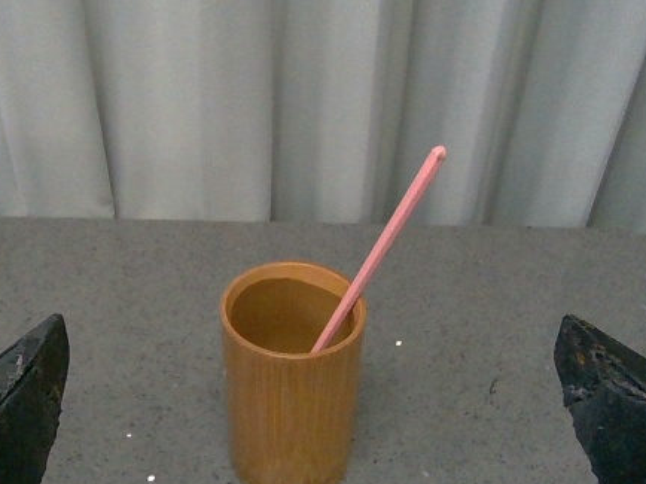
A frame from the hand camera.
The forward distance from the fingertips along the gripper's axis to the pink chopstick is 181 mm.
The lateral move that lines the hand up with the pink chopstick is 74 mm right.
